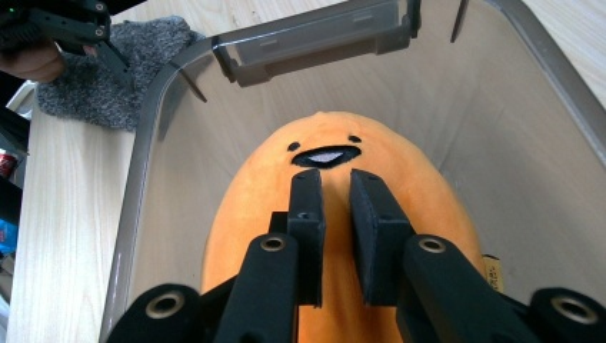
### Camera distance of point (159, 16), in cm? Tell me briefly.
Looking through the camera, point (159, 16) is about 39.1 cm away.

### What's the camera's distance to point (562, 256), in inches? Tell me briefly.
Point (562, 256) is at a depth of 7.4 in.

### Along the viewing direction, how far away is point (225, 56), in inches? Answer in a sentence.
Seen from the camera, point (225, 56) lies at a depth of 6.1 in.

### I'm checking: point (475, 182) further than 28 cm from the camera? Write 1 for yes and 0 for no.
0

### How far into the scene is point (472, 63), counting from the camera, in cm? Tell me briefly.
The camera sees point (472, 63) at a depth of 14.3 cm.

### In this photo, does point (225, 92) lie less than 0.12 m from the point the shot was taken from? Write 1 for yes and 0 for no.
0

